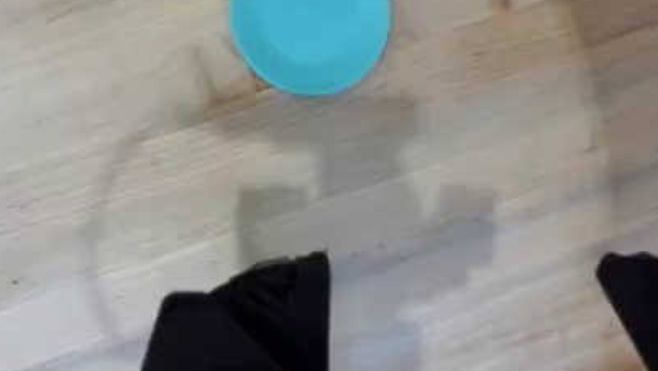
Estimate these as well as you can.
Input: The point at (438, 270) — depth? Answer in a sentence.
Output: The image puts the point at (438, 270) at a depth of 46.4 cm.
Input: I want to know how far the point at (246, 235) is from the camera. Answer in a sentence.
Output: The point at (246, 235) is at a depth of 45.0 cm.
Input: What's the distance from my viewpoint to the point at (655, 51)? Answer in a sentence.
Output: By my estimate, the point at (655, 51) is 47.2 cm from the camera.
Input: From the viewpoint of this shot, is the point at (265, 92) under 100 cm away? Write 1 for yes and 0 for no.
Output: 1
Input: Does the point at (373, 291) sit beyond the 60 cm mark from the camera? Write 1 for yes and 0 for no.
Output: 0
